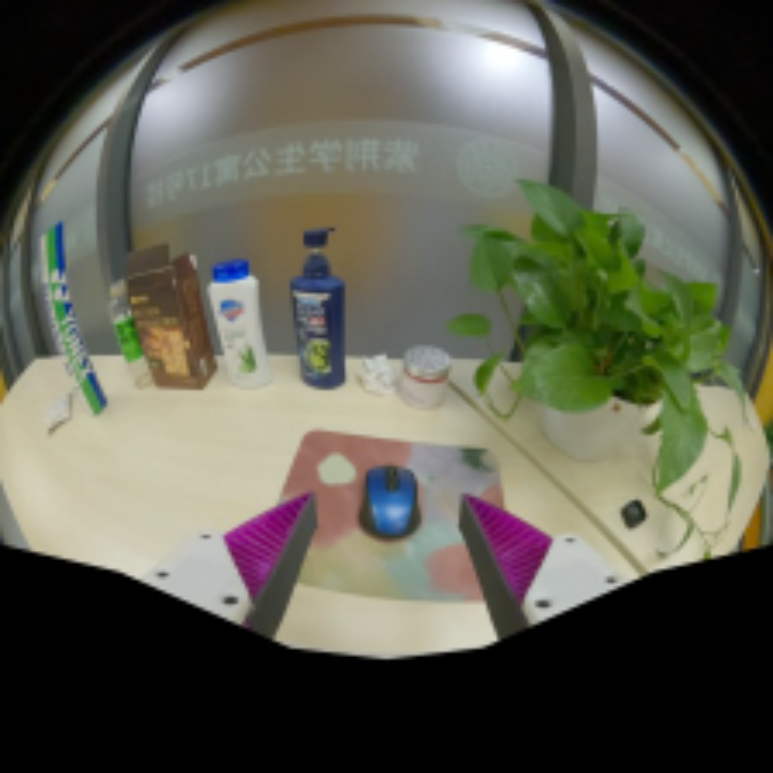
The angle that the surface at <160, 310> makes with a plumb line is 0°.
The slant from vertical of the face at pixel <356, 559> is 89°.
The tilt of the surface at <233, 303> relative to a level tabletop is 88°.
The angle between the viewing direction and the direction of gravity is 52°.
